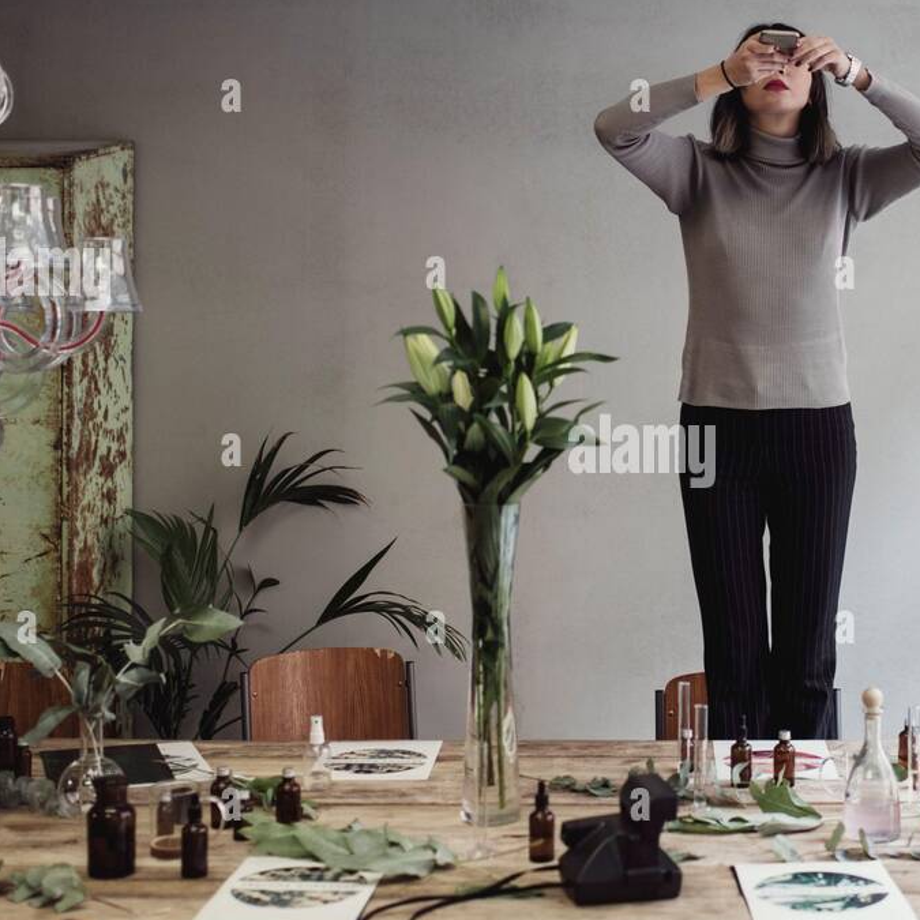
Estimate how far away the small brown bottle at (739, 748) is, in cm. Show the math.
Edge pixels: (742, 715), (744, 788)
True size ≈ 12.4 cm
Size in pixels = √((744 - 742)² + (788 - 715)²) = 73 px
Focal length ≈ 1440 px
Distance = focal length × true size / size in pixels = 1440 × 12.4 / 73 = 244.6 cm
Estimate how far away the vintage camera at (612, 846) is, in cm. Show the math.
Edge pixels: (631, 771), (631, 903)
True size ≈ 17.7 cm
Size in pixels = 903 - 771 = 132 px
Distance = focal length × true size / size in pixels = 1440 × 17.7 / 132 = 193.1 cm
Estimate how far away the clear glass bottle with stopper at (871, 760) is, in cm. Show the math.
Edge pixels: (871, 687), (871, 846)
True size ≈ 23.7 cm
Size in pixels = 846 - 687 = 159 px
Distance = focal length × true size / size in pixels = 1440 × 23.7 / 159 = 214.6 cm
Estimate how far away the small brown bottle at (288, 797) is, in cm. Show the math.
Edge pixels: (286, 770), (289, 824)
True size ≈ 8.5 cm
Size in pixels = √((289 - 286)² + (824 - 770)²) = 54 px
Distance = focal length × true size / size in pixels = 1440 × 8.5 / 54 = 226.7 cm
